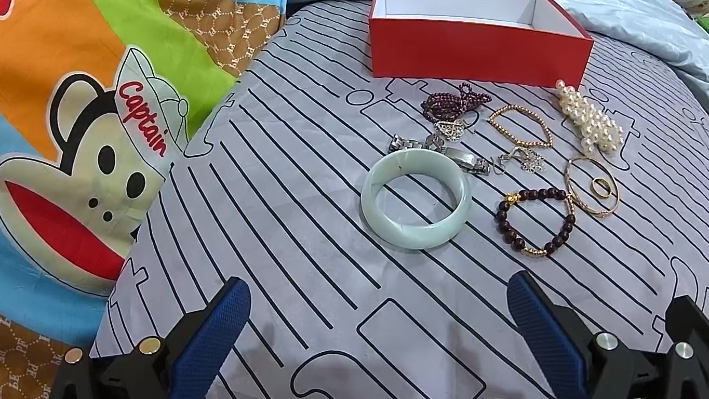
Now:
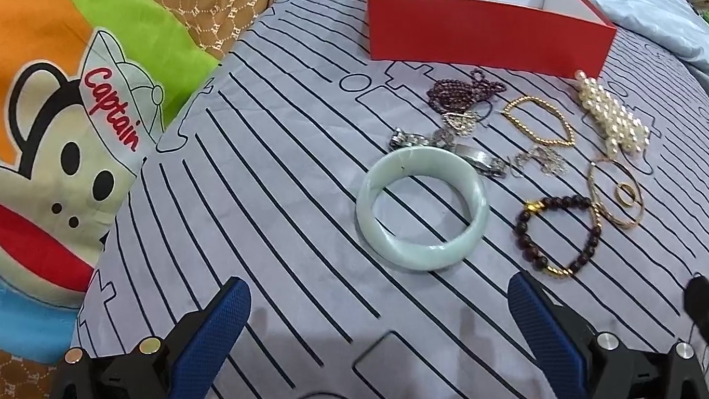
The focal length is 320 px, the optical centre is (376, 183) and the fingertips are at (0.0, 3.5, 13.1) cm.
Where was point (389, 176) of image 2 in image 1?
[388, 174]
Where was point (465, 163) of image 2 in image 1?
[452, 162]
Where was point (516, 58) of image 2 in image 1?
[502, 72]
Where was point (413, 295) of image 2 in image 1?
[409, 270]
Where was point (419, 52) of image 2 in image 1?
[416, 69]
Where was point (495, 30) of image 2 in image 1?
[481, 48]
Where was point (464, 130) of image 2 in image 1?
[453, 135]
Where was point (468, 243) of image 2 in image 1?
[453, 227]
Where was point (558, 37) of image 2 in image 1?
[541, 51]
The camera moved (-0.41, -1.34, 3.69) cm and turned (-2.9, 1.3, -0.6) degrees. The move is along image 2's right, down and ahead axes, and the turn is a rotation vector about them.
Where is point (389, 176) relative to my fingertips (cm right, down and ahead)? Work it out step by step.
Same point in image 1: (388, 174)
Lens distortion: small
Without the rotation = (388, 174) rotated by (2.9, -1.3, 0.6) degrees = (381, 158)
Shift in y = 158 - 176 = -18 px
Pixels from centre = 158 - 183 = -25 px
Depth = (focal length * move down - pixels from centre * move ahead) / shift = (320 * (-1.34) - (-25) * 3.69) / (-18) = (-428.8 - (-92.25)) / (-18) = -336.55 / (-18) = 18.7 cm
Right of the camera = (x - centre x) * depth / focal length = (389 - 376) * 18.7 / 320 = 0.8 cm
Down from the camera = (y - centre y) * depth / focal length = (176 - 183) * 18.7 / 320 = -0.4 cm
From the fingertips = (right, down, depth) - fingertips = (0.8, -0.4, 18.7) - (0.0, 3.5, 13.1) = (0.8, -3.9, 5.6) cm
Between the fingers? no
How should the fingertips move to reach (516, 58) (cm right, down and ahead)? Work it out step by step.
Same point in image 1: (502, 72)
Lens distortion: too large to triangulate
Estimated depth: about 25.0 cm
Right of the camera: about 12.5 cm
Down from the camera: about -11.1 cm
From the fingertips = (right, down, depth) - fingertips = (12.5, -11.1, 25.0) - (0.0, 3.5, 13.1) = (12.5, -14.6, 11.9) cm
Between the fingers? no
